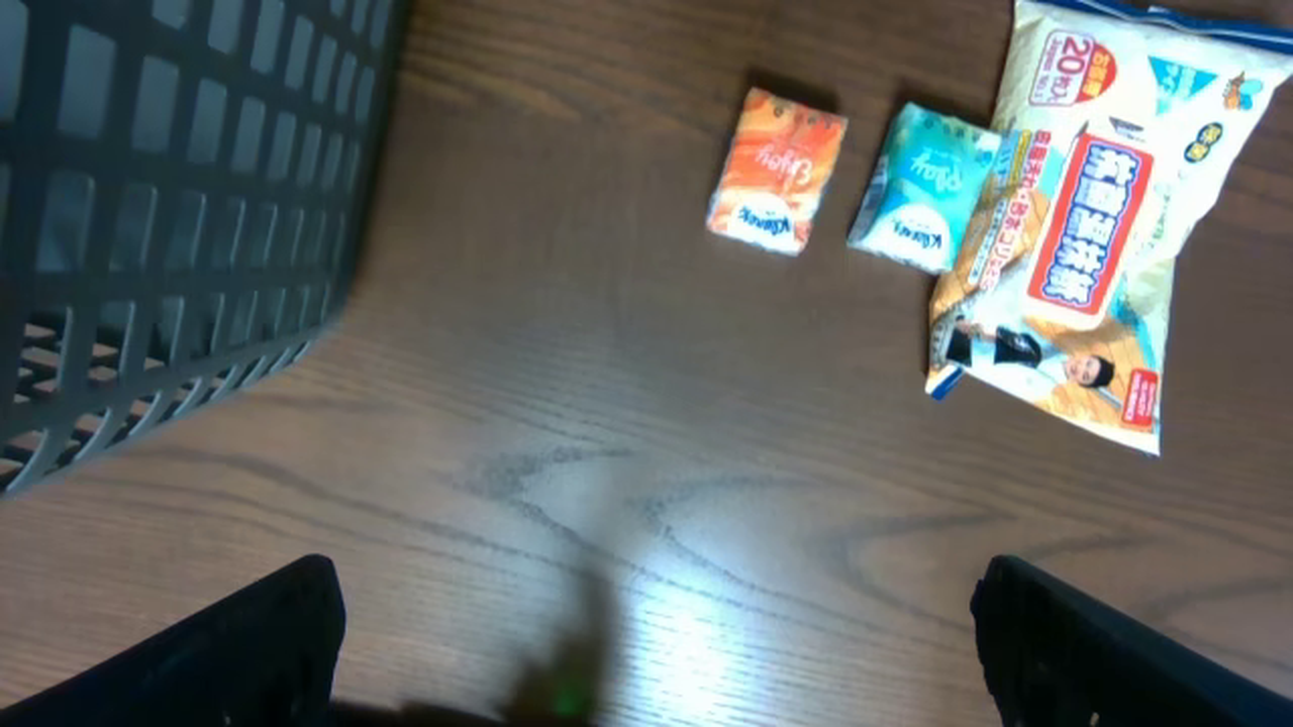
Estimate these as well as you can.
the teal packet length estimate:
0.074 m
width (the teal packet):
0.051 m
